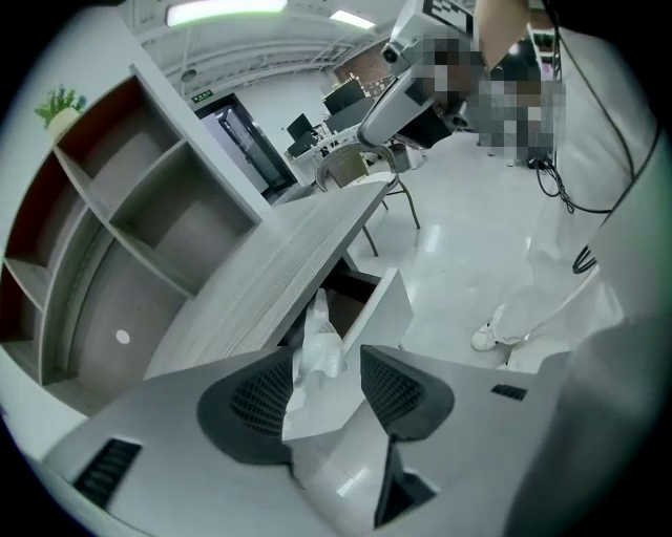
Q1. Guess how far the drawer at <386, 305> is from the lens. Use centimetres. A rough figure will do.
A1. Depth: 15 centimeters.

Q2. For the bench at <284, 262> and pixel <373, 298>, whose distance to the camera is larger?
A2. The bench at <284, 262> lies farther out.

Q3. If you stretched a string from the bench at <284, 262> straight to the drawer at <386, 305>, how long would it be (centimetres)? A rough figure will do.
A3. Roughly 12 centimeters.

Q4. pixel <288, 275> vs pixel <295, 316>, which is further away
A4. The more distant is pixel <288, 275>.

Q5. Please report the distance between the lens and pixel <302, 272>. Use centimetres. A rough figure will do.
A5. The camera is 14 centimeters from pixel <302, 272>.

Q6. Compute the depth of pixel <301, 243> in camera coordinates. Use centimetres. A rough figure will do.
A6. I'd say 18 centimeters.

